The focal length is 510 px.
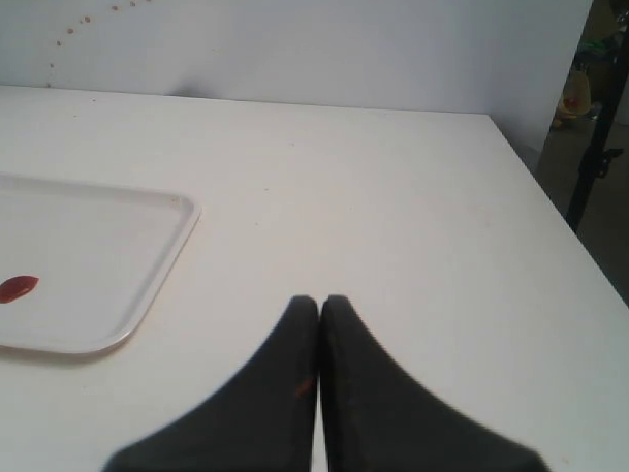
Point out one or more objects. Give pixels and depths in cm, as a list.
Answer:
- sauce blob (16, 289): 36.3 cm
- tray (136, 258): 40.1 cm

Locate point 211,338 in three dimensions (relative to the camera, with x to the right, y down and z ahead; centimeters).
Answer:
(-6.8, 6.8, 34.0)

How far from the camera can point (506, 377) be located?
1.090 ft

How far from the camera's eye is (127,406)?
294mm

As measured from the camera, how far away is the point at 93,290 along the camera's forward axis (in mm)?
368

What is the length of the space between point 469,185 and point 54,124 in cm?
47.7

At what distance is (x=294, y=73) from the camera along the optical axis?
0.67 meters

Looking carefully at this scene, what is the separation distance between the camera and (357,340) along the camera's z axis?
0.306 ft

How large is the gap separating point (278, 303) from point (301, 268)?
0.147 ft

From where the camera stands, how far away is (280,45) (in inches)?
25.63

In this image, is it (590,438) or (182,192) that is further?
(182,192)

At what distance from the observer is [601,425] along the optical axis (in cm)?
30.8

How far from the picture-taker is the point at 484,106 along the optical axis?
69.8cm

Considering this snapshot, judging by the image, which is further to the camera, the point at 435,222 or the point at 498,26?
the point at 498,26

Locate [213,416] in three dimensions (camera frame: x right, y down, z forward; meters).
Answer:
(-0.013, 0.023, 0.067)

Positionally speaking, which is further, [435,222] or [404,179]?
[404,179]

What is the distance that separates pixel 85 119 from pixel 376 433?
638 millimetres

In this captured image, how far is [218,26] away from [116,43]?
0.441 feet
